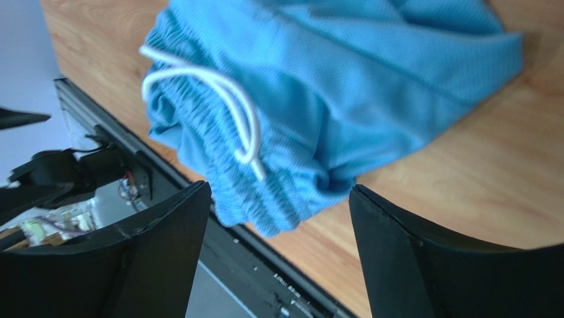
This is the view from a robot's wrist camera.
The white drawstring lies ahead of the gripper tips, along the gripper axis, by 3.0 inches.
Measured left/right from the fingertips, the white drawstring sits 1.4 inches left.
